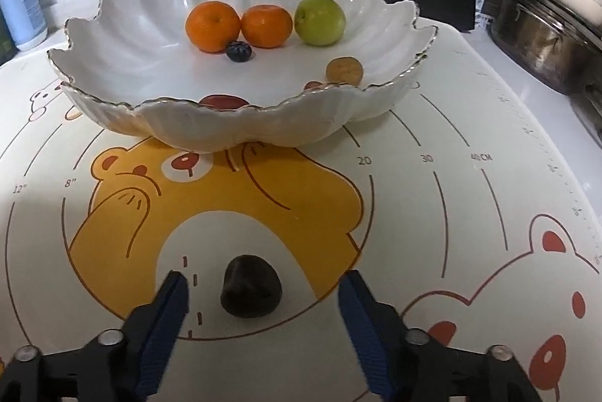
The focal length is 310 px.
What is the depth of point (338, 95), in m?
0.116
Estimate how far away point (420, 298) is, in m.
0.134
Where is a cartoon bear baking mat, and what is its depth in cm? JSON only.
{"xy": [433, 230], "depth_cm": 15.7}
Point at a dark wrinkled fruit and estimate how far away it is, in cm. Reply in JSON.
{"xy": [251, 287], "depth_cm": 11.9}
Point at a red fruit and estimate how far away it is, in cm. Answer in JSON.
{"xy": [225, 100], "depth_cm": 18.2}
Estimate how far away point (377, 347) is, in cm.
7.3
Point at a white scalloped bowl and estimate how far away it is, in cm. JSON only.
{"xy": [138, 20], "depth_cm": 25.2}
